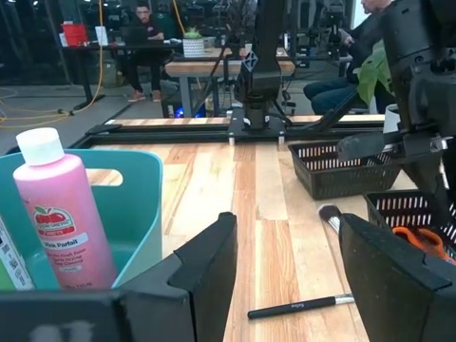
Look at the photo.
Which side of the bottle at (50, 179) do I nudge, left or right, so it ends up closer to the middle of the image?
Left.
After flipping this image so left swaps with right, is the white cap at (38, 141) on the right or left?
Right.
